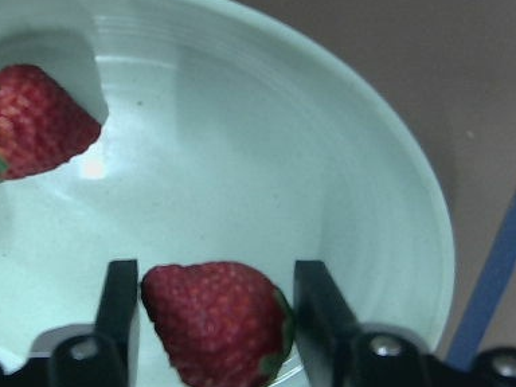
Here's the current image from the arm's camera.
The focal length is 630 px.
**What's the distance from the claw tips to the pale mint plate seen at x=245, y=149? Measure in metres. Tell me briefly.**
The distance separating the pale mint plate seen at x=245, y=149 from the fingertips is 0.042 metres.

